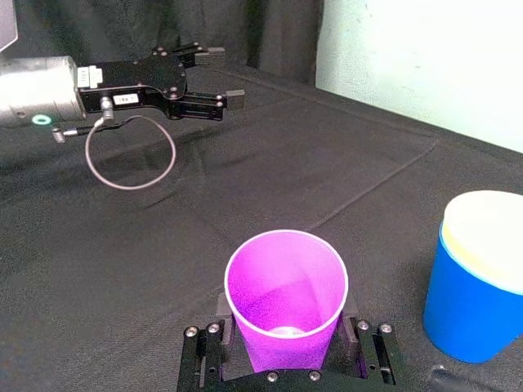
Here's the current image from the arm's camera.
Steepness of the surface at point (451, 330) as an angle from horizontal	85°
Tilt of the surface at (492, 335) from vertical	7°
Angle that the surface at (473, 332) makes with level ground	84°
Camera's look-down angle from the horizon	37°
